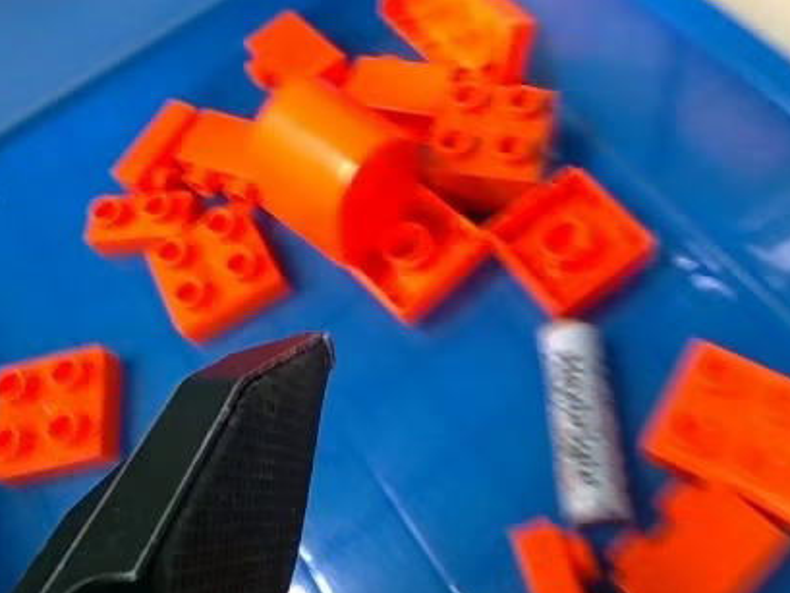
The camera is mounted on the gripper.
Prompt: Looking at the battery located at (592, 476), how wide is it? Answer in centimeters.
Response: Approximately 1.6 centimeters.

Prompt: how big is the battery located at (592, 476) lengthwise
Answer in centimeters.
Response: Approximately 4.7 centimeters.

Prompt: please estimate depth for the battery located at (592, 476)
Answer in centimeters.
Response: Approximately 16.6 centimeters.

